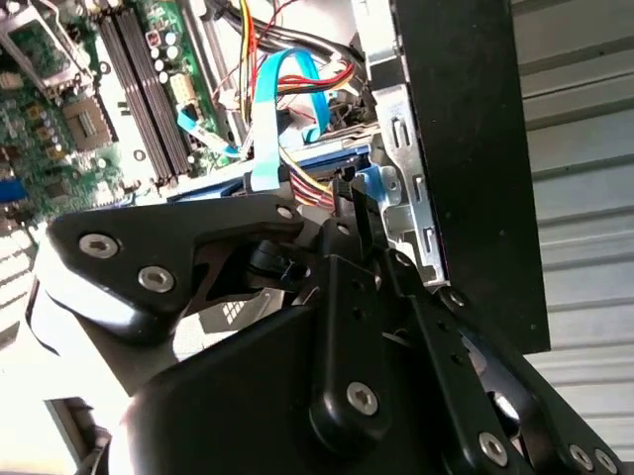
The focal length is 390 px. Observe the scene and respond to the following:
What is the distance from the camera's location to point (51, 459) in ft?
1.64

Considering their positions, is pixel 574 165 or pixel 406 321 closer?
pixel 406 321

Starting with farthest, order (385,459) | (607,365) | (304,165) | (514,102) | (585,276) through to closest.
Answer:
1. (607,365)
2. (585,276)
3. (304,165)
4. (514,102)
5. (385,459)

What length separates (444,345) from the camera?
0.09 meters

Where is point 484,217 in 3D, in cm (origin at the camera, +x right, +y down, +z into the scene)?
(6.4, -0.7, 14.8)

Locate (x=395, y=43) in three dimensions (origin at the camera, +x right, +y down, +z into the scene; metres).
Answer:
(0.028, -0.068, 0.138)

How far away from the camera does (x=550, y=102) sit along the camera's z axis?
0.28m

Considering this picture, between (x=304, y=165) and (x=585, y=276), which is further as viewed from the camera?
(x=585, y=276)

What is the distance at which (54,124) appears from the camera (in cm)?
35.2

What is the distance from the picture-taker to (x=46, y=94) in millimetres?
337

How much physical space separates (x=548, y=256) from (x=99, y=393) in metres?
0.35

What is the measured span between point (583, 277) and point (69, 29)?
0.47m

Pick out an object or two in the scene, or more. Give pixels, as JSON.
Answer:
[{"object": "flat light blue ribbon cable", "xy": [266, 119]}]

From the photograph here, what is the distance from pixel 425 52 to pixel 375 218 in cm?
5.9

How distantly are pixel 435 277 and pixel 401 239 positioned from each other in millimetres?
22

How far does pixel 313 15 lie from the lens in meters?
0.29

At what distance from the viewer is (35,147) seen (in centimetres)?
36.5

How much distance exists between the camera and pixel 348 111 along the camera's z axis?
279 millimetres
